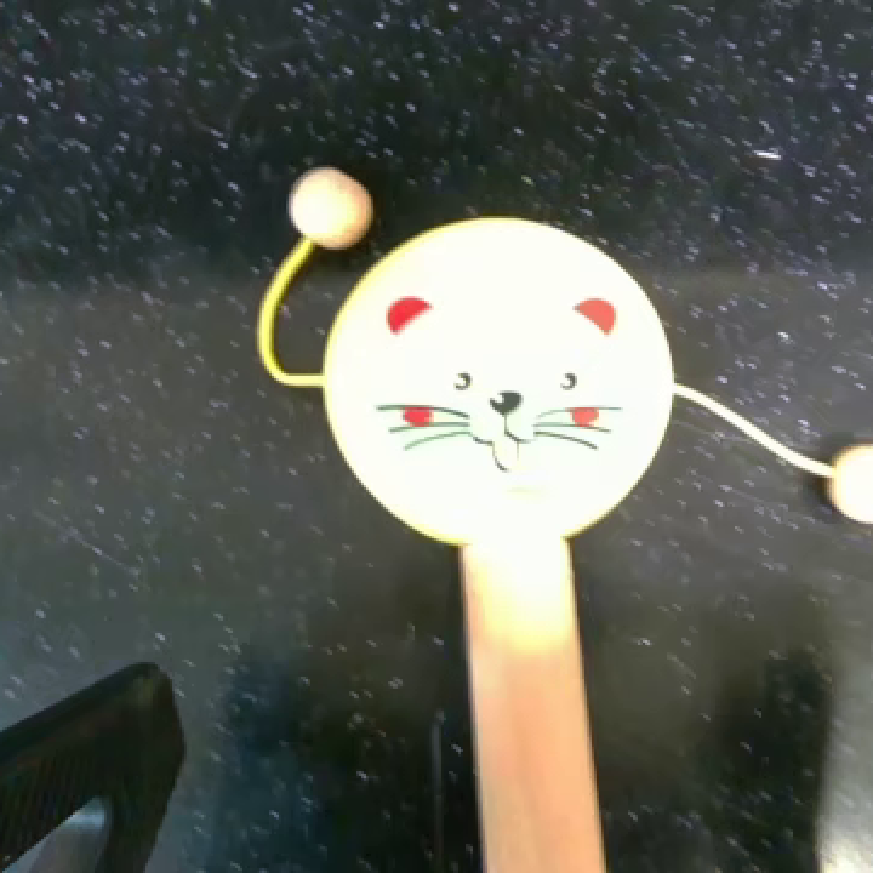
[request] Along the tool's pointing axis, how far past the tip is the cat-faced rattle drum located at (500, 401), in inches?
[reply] 0.8
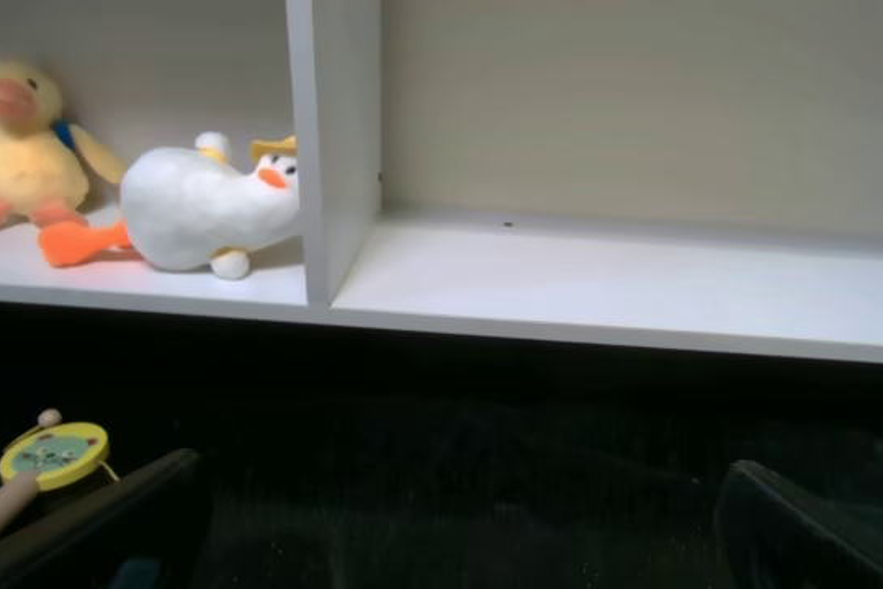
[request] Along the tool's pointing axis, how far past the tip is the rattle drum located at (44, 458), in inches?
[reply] 5.5
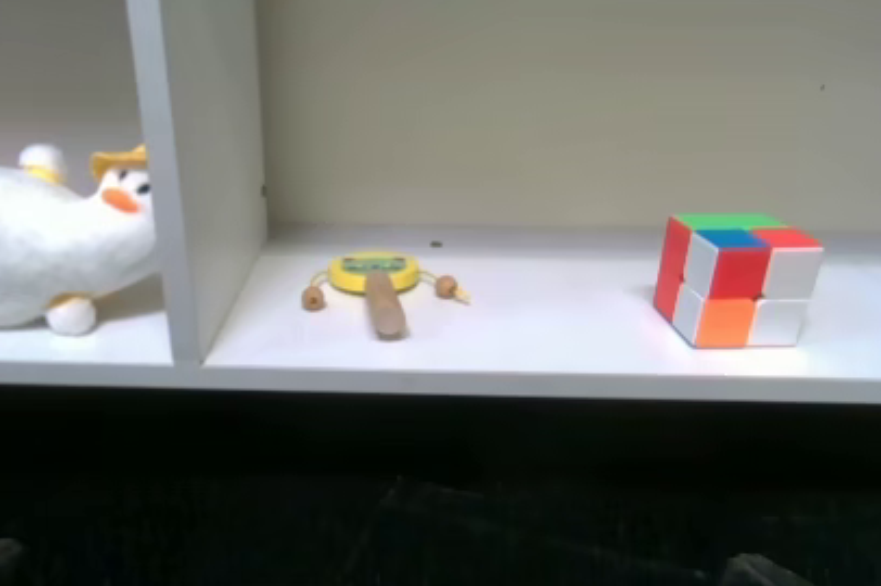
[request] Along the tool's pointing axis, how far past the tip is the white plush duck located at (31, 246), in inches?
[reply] 8.8
